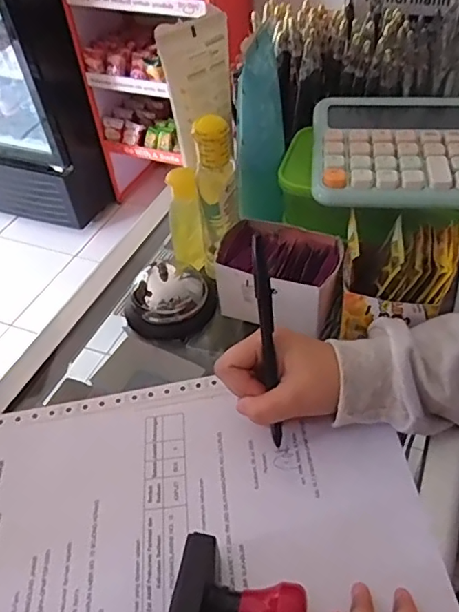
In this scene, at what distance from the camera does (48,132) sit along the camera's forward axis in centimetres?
195.9

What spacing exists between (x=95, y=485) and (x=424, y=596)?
0.224 metres

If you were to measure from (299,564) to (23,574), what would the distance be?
0.562ft

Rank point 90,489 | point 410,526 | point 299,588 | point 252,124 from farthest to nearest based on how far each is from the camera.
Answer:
1. point 252,124
2. point 90,489
3. point 410,526
4. point 299,588

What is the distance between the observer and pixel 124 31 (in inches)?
81.98

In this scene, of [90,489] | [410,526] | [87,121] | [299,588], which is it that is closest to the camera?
[299,588]

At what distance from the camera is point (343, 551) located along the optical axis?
1.070ft

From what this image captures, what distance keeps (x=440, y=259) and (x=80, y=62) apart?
1922mm

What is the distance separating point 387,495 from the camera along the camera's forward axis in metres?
0.346

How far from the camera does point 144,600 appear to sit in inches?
12.41

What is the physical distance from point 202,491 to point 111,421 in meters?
0.092

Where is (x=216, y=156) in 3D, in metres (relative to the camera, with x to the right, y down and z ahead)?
(-0.010, -0.120, 0.420)

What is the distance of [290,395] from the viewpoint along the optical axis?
0.346 meters

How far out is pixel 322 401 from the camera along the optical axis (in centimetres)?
34.8

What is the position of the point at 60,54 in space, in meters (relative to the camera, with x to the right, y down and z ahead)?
(-0.595, -0.893, 1.908)

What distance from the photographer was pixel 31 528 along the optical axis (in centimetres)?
35.2

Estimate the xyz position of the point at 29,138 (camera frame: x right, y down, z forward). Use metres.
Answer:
(-0.792, -0.669, 2.145)

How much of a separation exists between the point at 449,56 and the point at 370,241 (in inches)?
6.88

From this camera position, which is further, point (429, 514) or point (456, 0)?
point (456, 0)

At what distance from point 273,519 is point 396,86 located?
0.375m

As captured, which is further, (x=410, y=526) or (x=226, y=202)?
(x=226, y=202)

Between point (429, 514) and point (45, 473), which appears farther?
point (45, 473)

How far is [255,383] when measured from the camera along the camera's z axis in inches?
14.15
